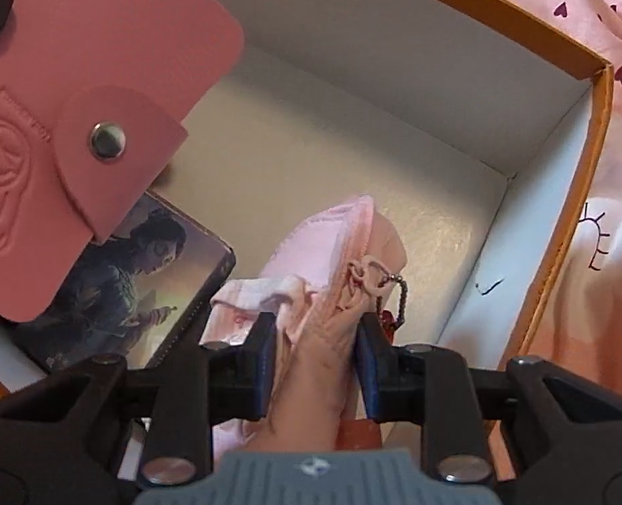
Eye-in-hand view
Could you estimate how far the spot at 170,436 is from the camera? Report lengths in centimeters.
7 centimeters
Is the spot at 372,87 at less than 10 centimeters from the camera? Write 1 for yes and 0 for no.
0
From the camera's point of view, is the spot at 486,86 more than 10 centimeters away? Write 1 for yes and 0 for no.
1
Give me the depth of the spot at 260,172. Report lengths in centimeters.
25 centimeters
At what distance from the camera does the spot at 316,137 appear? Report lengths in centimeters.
25 centimeters
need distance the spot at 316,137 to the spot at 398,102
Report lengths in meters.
0.05 meters
